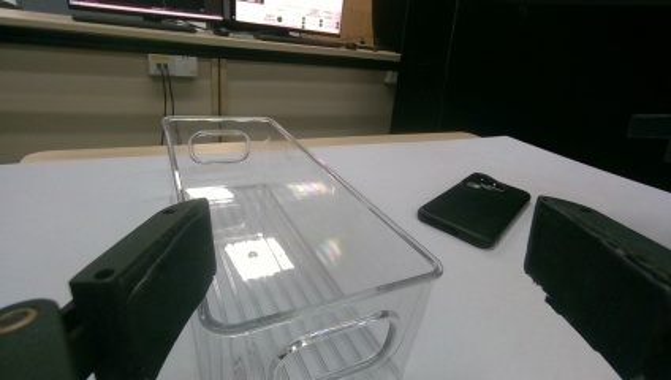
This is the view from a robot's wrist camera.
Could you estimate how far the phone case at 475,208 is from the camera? Roughly 35.7 cm from the viewpoint.
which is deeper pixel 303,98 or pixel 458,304 That's pixel 303,98.
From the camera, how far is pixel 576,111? Approximately 109.8 cm.
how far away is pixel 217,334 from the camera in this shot 10.7 cm.
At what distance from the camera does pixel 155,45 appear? 100.9 cm.
